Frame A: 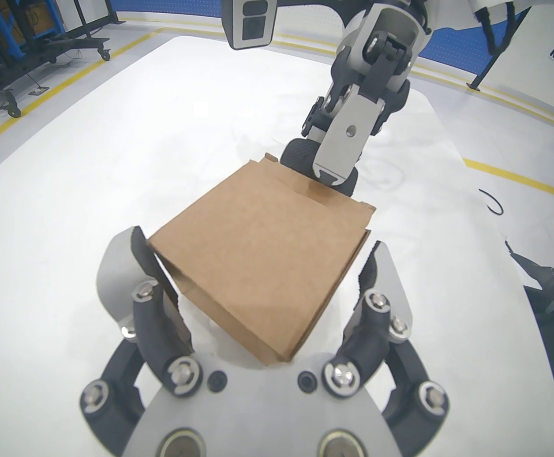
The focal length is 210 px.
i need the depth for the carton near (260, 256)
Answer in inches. 3.7
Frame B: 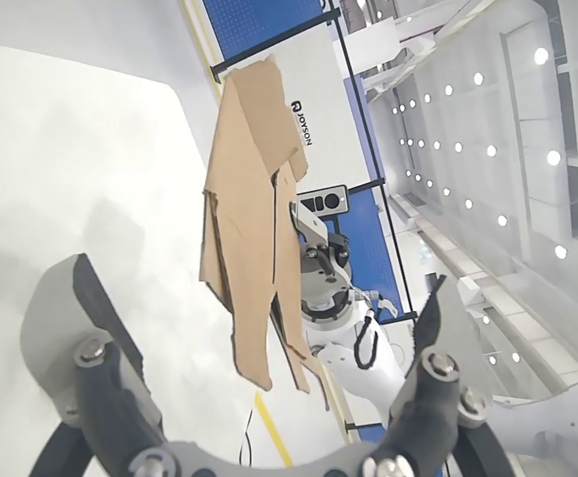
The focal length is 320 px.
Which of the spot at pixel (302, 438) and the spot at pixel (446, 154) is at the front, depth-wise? spot at pixel (302, 438)
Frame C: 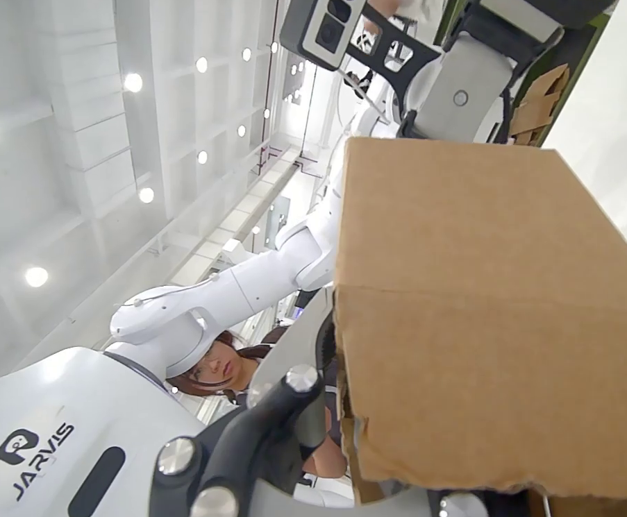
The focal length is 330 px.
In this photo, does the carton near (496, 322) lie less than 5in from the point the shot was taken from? yes
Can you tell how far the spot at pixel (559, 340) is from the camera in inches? 2.5
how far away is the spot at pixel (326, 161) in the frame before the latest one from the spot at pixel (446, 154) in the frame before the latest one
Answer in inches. 182.8
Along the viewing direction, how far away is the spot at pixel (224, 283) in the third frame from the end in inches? 3.3
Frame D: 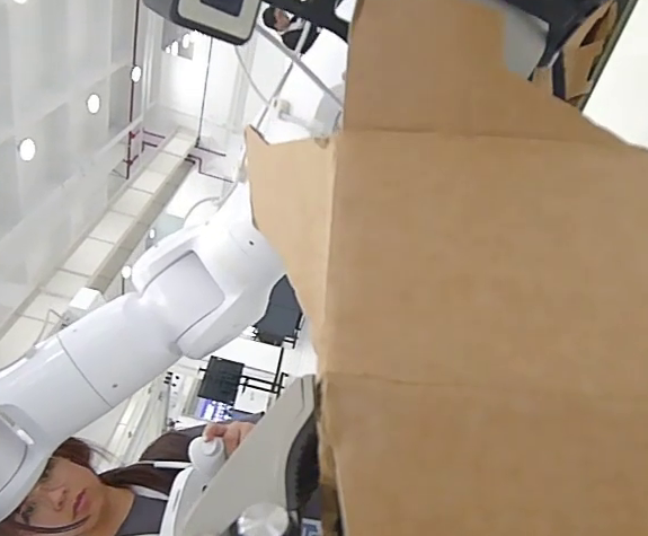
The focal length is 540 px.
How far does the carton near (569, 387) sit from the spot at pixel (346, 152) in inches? 2.6
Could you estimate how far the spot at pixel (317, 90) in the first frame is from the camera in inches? 15.4
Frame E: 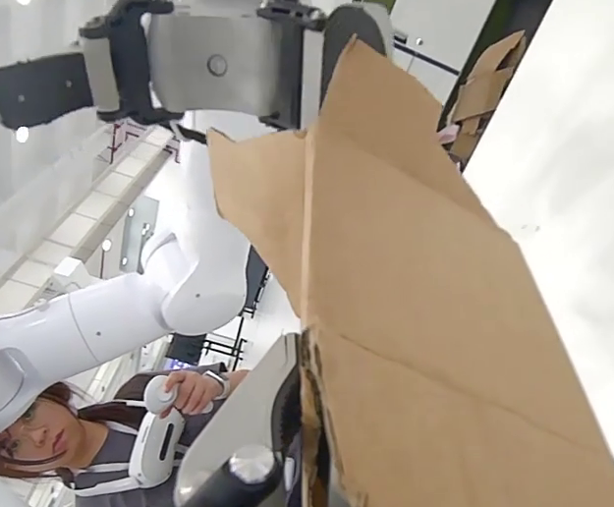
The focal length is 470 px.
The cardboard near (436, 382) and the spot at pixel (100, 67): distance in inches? 6.8
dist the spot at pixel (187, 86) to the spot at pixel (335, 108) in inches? 3.9
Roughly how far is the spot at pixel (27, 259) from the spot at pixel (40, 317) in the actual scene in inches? 247.7
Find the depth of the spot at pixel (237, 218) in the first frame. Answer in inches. 4.2
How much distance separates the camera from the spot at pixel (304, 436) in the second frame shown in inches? 96.5
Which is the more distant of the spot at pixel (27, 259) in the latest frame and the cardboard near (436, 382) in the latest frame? spot at pixel (27, 259) in the latest frame
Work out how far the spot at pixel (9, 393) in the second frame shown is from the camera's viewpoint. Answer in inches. 7.8
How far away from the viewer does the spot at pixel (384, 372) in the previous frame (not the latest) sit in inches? 2.9
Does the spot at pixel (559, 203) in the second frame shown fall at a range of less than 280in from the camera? yes
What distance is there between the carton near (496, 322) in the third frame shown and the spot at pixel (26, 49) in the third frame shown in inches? 210.0
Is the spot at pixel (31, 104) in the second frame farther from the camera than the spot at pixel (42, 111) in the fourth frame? no
